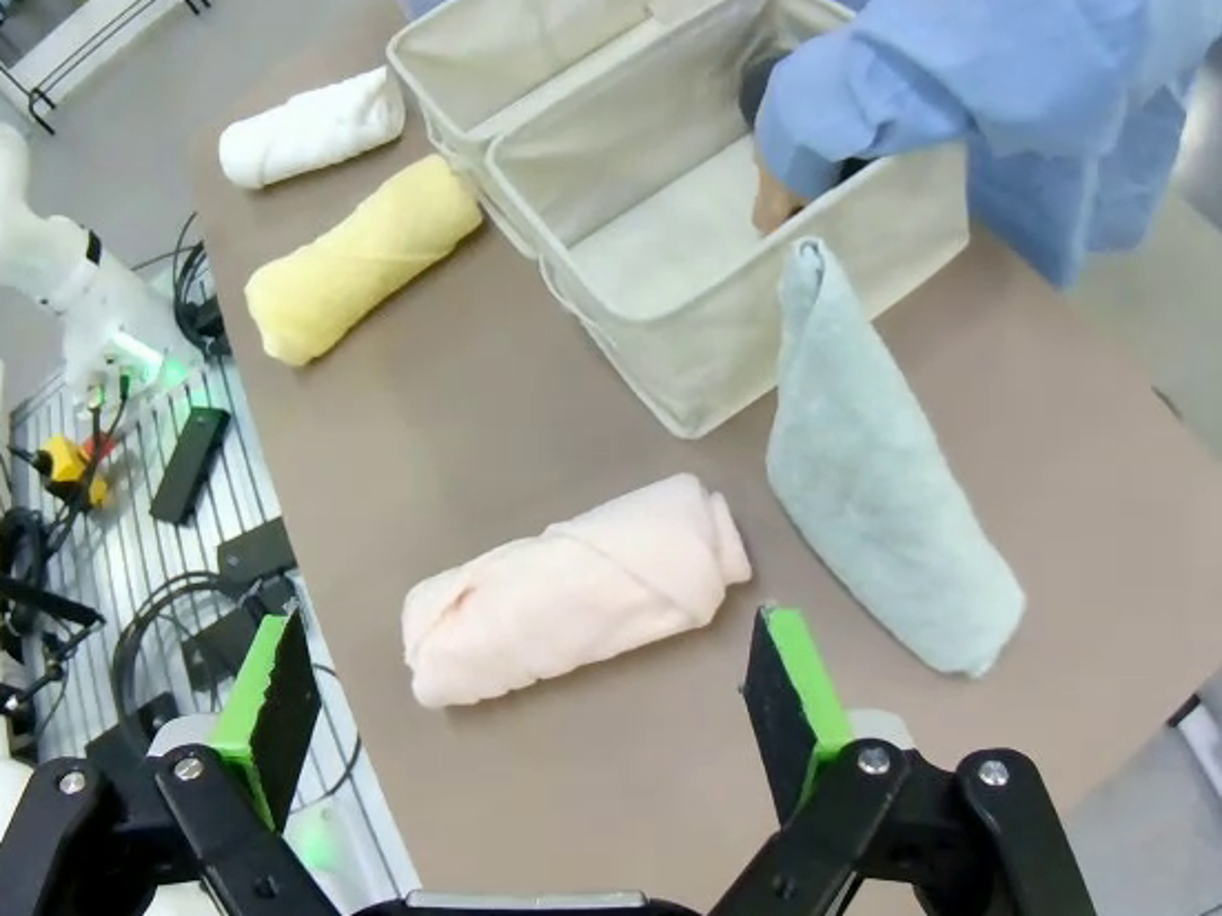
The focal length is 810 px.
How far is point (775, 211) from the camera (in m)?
0.52
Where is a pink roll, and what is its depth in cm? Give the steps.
Position in the image: (628, 575)
Edges: (406, 660), (735, 532)
Apparent span = √((735 − 406)² + (660 − 532)²) = 353 px
Real span ≈ 21.1 cm
Depth = focal length × real span / apparent span = 810 × 21.1 / 353 = 48.4 cm
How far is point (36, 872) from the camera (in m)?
0.07
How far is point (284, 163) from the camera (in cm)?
83.6
